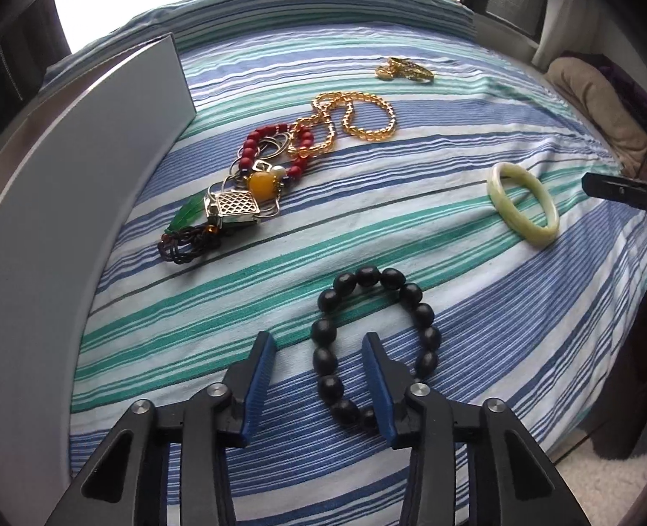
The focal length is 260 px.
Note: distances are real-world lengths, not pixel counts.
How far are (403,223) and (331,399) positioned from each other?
0.361 feet

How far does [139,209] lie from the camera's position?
0.537 ft

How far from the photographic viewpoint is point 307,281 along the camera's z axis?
5.52 inches

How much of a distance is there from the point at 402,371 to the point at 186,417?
7.6 centimetres

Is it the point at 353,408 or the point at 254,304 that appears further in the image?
the point at 254,304

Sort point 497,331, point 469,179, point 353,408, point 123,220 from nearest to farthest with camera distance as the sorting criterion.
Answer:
point 353,408 → point 497,331 → point 123,220 → point 469,179

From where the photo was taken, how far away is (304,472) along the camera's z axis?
3.72 inches

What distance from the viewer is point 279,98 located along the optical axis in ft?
0.759

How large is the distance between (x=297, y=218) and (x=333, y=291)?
0.181 feet

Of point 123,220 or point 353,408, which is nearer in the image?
point 353,408

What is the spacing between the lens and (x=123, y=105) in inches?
4.80

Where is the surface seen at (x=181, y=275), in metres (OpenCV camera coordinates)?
(-0.084, 0.007, 0.140)

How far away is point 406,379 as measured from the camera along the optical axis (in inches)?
3.31

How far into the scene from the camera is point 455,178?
181 millimetres

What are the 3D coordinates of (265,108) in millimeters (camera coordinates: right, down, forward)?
(-55, -153, 222)

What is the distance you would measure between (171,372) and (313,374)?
3.01 inches

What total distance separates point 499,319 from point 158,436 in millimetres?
176

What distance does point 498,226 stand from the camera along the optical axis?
0.162 metres

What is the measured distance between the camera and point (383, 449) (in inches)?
3.96

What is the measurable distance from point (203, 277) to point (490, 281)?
0.571 feet

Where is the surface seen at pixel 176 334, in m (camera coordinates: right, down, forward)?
(-0.080, 0.039, 0.124)

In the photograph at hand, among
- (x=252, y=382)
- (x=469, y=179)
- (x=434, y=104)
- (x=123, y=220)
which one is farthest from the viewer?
(x=434, y=104)

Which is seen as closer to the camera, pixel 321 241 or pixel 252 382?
pixel 252 382
